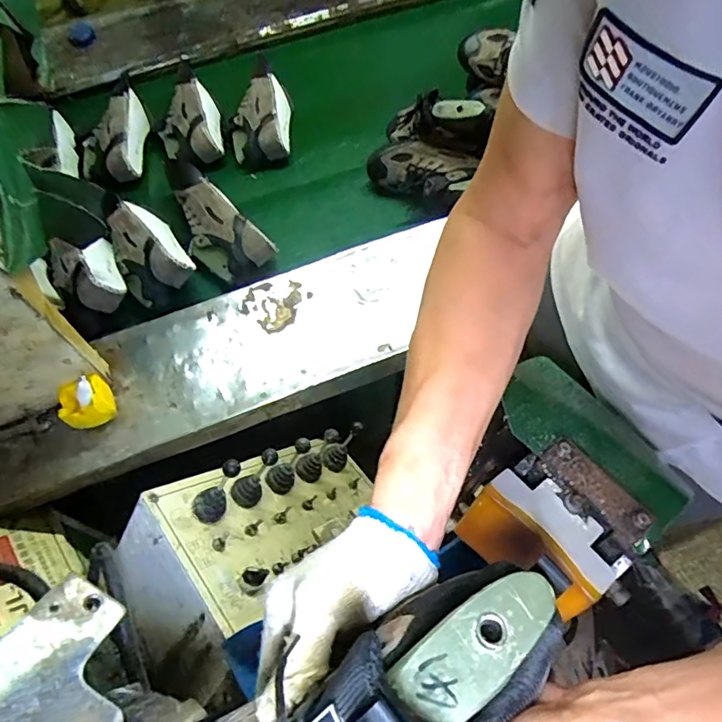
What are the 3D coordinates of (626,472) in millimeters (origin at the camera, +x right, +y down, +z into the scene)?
(212, 89, 417)

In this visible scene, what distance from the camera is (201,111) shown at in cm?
113.2

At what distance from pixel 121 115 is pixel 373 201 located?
1.822 feet

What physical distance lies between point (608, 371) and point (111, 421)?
68.1 cm

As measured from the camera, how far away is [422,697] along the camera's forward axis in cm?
23.3

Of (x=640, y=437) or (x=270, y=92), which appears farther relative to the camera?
(x=270, y=92)

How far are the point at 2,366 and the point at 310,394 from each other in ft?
1.377

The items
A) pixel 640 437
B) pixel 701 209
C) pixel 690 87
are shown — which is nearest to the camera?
pixel 690 87

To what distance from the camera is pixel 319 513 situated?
2.403 ft

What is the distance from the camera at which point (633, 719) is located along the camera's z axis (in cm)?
26.7

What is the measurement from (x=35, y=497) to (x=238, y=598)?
377mm

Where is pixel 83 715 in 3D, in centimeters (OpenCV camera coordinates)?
(-15.1, 19.3, 28.5)

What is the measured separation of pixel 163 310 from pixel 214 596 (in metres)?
0.528

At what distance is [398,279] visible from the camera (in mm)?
895

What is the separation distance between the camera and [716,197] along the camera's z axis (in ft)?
0.787

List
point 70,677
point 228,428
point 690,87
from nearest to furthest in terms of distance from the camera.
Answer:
point 690,87 → point 70,677 → point 228,428

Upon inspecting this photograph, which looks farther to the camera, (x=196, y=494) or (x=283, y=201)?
(x=283, y=201)

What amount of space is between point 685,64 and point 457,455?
0.807 feet

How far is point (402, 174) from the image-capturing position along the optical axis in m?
1.033

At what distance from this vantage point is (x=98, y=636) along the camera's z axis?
0.315 meters

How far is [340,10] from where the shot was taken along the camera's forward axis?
1295mm

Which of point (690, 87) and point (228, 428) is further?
point (228, 428)

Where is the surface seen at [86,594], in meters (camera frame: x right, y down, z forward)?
(-0.172, 0.146, 0.328)
